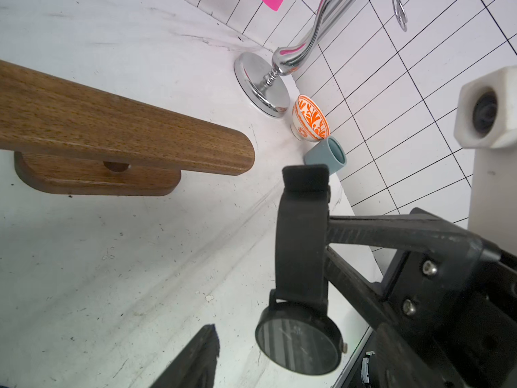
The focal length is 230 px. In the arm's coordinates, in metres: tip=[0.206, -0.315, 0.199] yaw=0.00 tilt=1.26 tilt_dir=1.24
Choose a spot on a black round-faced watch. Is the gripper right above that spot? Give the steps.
Black round-faced watch: at (298, 339)
Where the gripper would land: (140, 363)
Offset right in the picture ≈ 0.015 m
Offset up in the picture ≈ 0.001 m
Picture right, in the arm's axes = (cos(yaw), sin(yaw)) = (cos(0.00), sin(0.00)) = (1.000, 0.000)
Picture up, in the arm's axes = (-sin(yaw), cos(yaw)) = (0.000, 1.000)
Move = offset right × picture right + offset up × picture up = 0.015 × (1.000, 0.000) + 0.001 × (0.000, 1.000) = (0.015, 0.001) m
New position = tip + move = (0.206, -0.315) + (0.015, 0.001) = (0.221, -0.314) m
Length of the move = √(0.015² + 0.001²) = 0.015 m
Lined up (within 0.02 m)? 0.015 < 0.02, so yes
